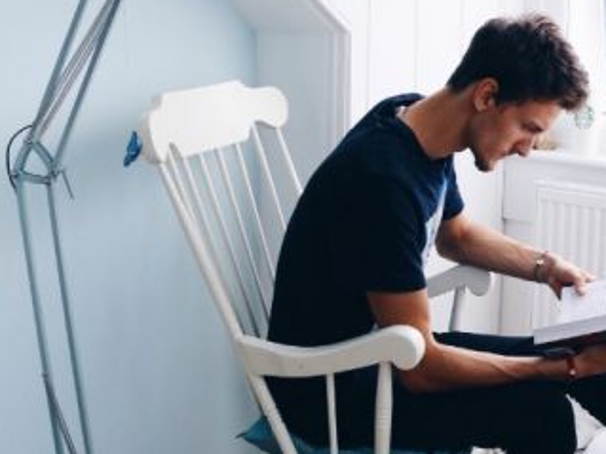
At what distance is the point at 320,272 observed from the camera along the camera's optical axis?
8.55ft

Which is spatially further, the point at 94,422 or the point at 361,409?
the point at 94,422

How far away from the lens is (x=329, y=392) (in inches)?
98.4

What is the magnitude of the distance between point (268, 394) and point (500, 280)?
4.01ft

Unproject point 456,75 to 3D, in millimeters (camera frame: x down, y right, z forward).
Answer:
(-275, 278, 2601)

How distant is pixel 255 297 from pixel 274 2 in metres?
0.63

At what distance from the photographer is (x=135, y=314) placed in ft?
10.3

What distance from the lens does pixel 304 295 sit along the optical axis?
263 centimetres

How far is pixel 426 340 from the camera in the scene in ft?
8.25

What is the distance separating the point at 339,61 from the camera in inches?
123

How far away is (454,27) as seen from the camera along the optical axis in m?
3.41

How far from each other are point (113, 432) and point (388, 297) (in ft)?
3.04

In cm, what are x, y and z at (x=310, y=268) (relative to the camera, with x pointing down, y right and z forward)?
(8, 1, 261)

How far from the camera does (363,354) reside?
2.43m

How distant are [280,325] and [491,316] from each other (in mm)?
1140

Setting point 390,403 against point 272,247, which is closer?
point 390,403

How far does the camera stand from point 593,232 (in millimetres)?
3447

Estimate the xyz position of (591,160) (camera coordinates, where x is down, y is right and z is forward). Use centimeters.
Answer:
(-16, 70, 347)

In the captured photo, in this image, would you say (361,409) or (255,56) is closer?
(361,409)

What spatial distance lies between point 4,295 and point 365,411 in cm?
77

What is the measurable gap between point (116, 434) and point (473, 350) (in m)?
0.82
